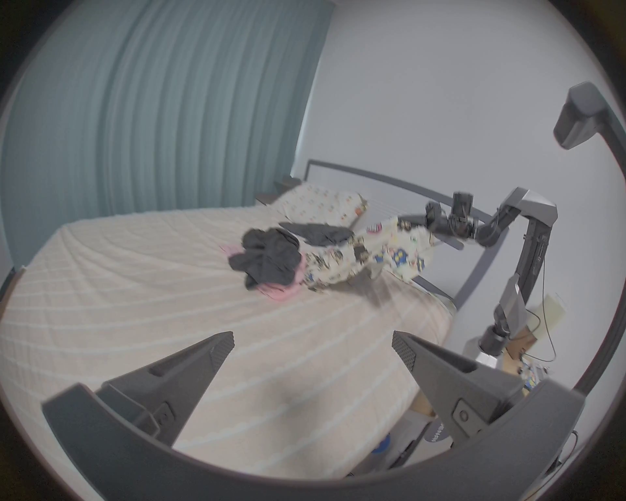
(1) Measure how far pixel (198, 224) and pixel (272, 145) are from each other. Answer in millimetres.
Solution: about 1101 millimeters
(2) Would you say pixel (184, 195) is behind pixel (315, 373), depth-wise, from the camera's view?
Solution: yes
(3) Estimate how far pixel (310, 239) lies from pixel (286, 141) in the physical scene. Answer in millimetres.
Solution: about 1201 millimeters
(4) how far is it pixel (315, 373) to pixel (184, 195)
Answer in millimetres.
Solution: about 1539 millimeters
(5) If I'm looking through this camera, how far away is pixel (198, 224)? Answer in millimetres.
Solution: about 826 millimeters
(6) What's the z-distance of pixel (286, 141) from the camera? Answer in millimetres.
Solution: about 1499 millimeters
